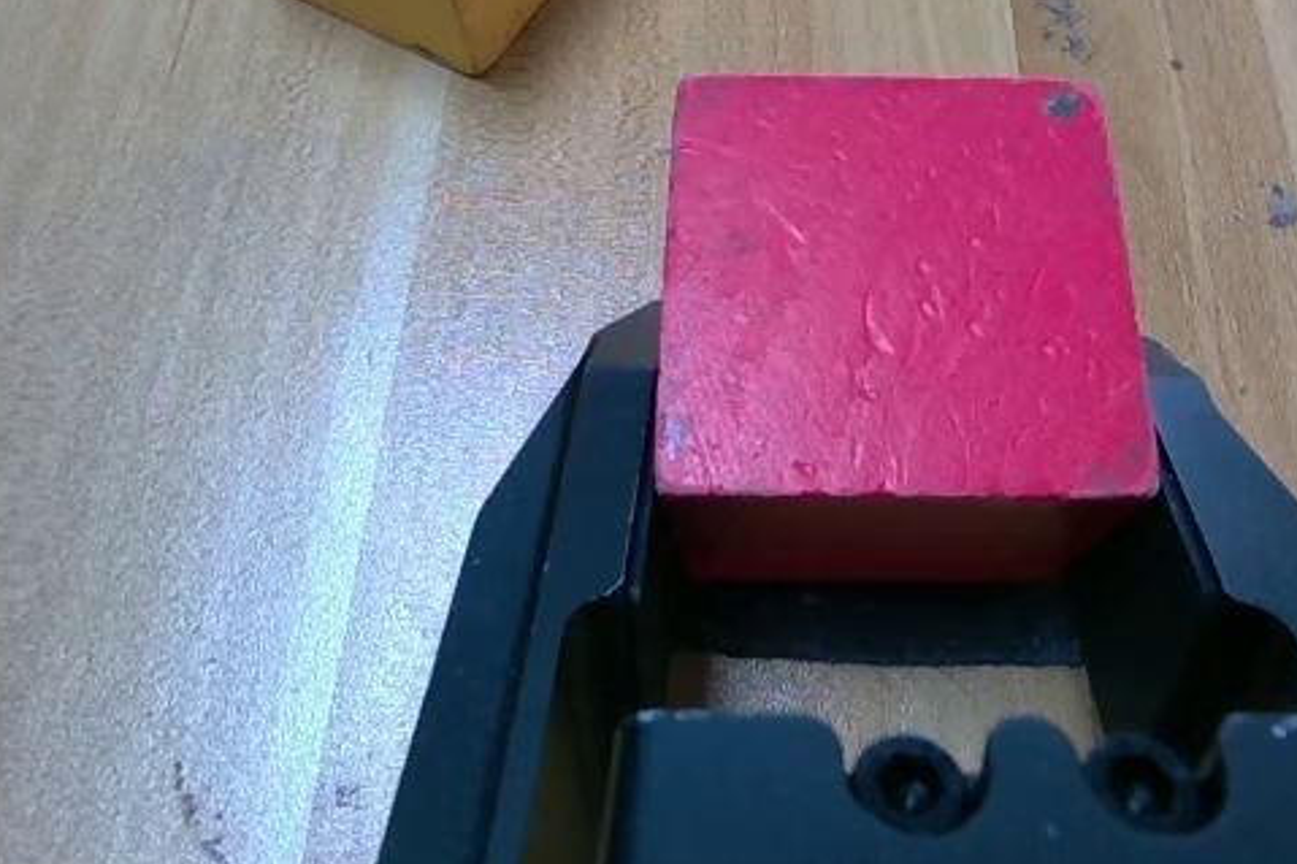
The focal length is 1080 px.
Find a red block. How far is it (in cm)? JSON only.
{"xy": [905, 396], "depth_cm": 8.7}
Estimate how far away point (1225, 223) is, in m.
0.14
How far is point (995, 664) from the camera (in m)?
0.12
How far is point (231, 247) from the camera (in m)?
0.14
